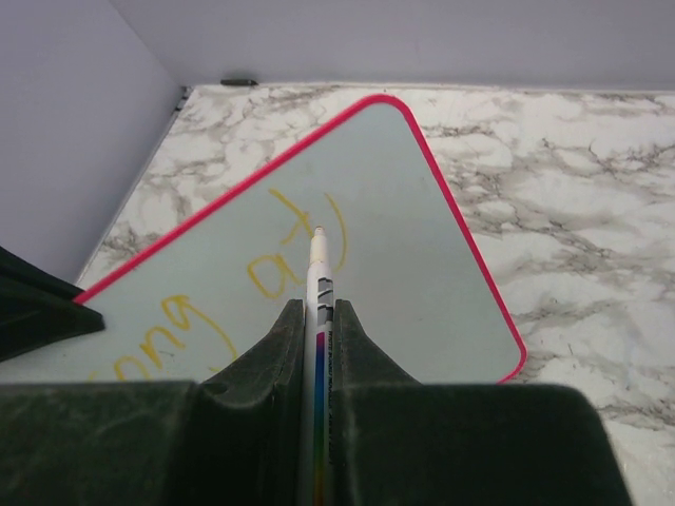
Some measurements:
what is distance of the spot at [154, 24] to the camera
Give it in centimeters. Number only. 71.7
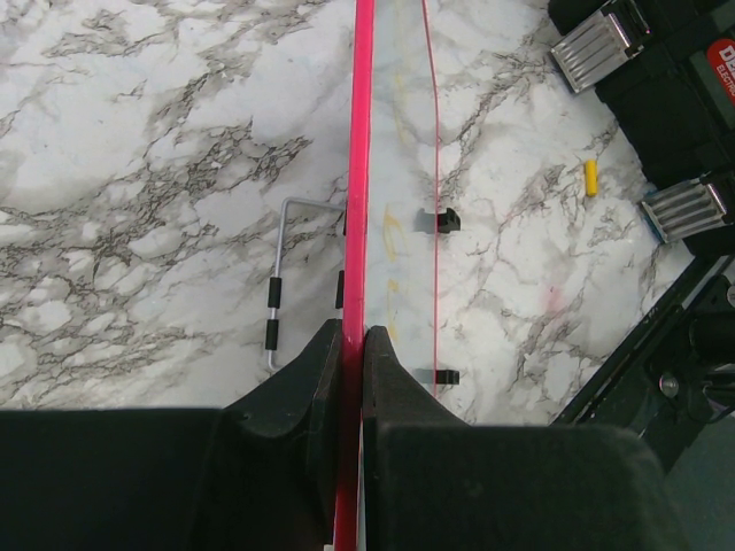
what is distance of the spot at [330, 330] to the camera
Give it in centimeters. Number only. 13.3
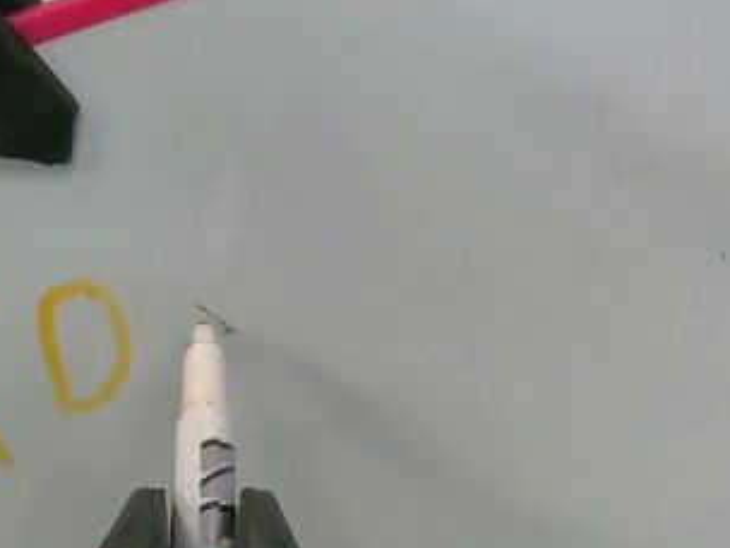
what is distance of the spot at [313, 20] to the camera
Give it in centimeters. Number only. 16.9
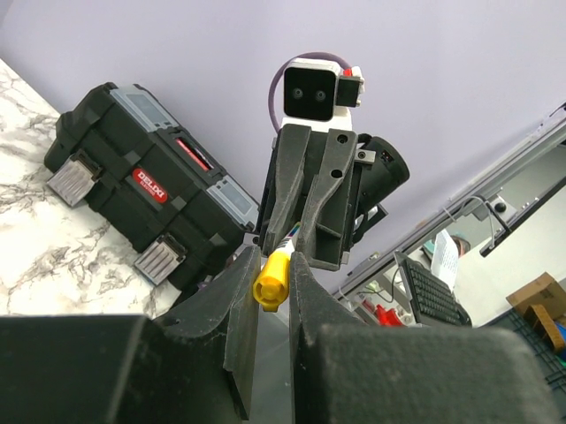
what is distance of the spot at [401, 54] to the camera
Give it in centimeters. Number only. 72.6
